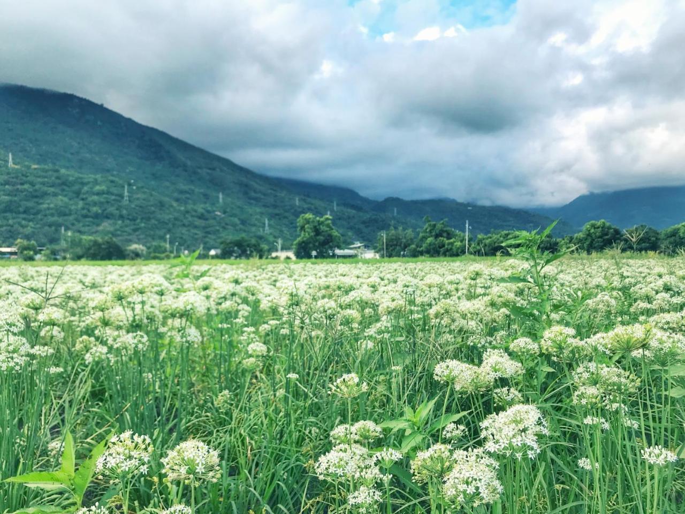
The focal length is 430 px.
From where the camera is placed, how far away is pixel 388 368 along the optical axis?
4242 millimetres

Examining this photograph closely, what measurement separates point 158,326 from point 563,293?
512 cm

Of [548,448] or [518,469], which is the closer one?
[518,469]

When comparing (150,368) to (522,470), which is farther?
(150,368)

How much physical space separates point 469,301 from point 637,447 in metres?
2.64

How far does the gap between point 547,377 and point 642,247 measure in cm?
3480

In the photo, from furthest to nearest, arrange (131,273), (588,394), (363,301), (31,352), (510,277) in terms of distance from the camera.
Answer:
(131,273), (363,301), (510,277), (31,352), (588,394)

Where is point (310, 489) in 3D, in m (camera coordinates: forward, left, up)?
(3.48, 0.26, -1.87)

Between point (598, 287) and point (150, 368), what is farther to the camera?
point (598, 287)

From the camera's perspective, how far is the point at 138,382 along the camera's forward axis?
4242 mm

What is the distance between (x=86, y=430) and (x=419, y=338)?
3446 mm

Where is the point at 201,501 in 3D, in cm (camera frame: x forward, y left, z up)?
(317, 103, -179)

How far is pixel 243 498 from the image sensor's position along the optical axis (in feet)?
10.2

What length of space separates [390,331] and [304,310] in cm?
120

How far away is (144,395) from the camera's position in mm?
3904

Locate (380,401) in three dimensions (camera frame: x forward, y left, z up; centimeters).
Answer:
(428, -37, -143)

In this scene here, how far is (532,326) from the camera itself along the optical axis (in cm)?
437

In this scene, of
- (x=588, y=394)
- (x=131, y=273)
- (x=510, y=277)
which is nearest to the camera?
(x=588, y=394)

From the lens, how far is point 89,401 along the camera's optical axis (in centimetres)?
490

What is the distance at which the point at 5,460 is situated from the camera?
10.2 ft

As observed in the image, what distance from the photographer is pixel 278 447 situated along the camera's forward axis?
3576mm

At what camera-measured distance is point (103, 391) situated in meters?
5.55

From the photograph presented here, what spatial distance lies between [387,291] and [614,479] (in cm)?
347
